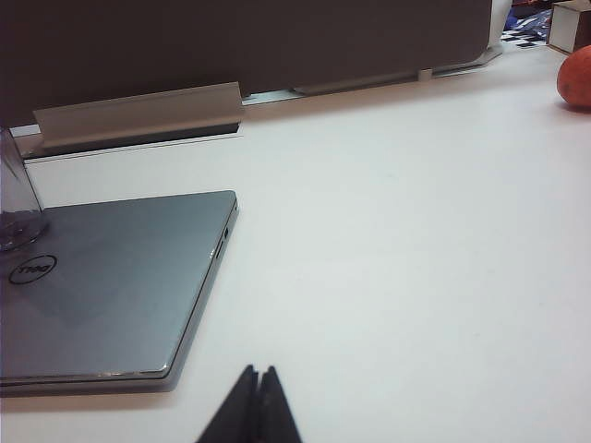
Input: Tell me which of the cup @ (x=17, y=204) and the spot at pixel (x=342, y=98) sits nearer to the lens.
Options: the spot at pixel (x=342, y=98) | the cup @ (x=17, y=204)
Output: the cup @ (x=17, y=204)
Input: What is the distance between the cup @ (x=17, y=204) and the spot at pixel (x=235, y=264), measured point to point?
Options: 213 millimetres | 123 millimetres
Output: 213 millimetres
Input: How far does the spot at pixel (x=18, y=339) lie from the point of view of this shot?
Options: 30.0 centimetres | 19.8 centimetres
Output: 30.0 centimetres
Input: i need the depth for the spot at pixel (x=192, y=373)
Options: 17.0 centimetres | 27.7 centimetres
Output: 27.7 centimetres
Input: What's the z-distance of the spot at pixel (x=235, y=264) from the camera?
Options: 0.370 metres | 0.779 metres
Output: 0.370 metres
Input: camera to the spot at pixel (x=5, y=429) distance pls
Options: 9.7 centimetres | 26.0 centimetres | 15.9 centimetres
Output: 26.0 centimetres
